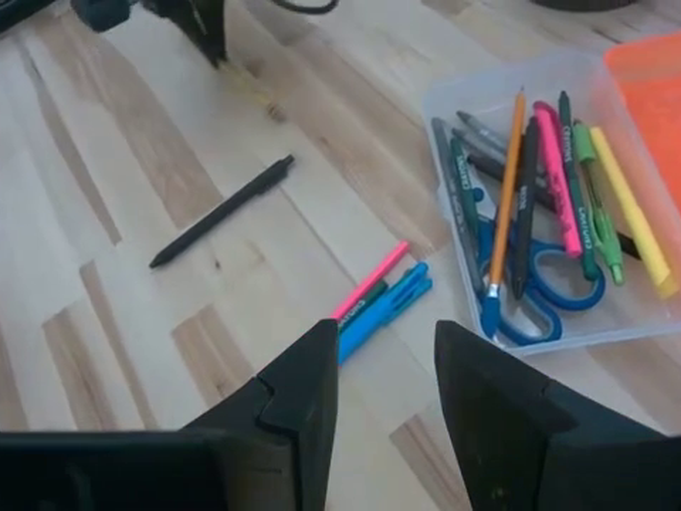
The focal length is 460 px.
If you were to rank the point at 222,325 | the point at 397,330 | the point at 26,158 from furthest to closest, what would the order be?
the point at 26,158
the point at 222,325
the point at 397,330

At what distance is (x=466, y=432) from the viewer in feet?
0.278

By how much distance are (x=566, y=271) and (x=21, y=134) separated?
0.519 m

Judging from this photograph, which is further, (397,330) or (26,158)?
(26,158)

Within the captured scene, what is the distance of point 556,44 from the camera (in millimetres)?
393

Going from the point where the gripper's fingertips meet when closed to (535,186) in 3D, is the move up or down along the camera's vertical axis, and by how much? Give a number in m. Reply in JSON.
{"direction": "up", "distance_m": 0.067}

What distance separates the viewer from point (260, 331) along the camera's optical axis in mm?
330

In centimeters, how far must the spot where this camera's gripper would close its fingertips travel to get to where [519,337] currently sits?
20.4

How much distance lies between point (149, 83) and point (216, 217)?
194 millimetres

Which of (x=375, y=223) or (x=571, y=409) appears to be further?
(x=375, y=223)

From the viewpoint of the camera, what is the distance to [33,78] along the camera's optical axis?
504 mm

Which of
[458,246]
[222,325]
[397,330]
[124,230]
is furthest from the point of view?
[124,230]

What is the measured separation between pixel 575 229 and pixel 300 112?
0.247m

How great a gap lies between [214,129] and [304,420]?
400 millimetres

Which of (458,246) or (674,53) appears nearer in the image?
(458,246)

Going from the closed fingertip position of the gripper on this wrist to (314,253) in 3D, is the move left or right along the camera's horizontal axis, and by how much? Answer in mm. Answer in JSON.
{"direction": "left", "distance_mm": 31}

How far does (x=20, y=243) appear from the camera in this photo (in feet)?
1.331

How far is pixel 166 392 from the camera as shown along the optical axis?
1.060 feet

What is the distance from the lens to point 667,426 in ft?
0.856

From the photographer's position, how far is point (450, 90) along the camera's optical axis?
0.367m

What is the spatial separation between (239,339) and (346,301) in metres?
0.082

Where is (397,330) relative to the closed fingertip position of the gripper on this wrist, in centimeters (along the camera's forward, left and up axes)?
(20.4, -2.8, -3.1)

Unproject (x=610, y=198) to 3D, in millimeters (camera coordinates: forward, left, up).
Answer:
(312, -184, 39)

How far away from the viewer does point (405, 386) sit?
0.296 metres

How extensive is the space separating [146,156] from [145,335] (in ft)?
0.564

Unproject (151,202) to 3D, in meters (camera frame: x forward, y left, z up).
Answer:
(0.399, 0.163, 0.046)

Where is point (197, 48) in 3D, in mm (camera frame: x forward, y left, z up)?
(445, 138, 199)
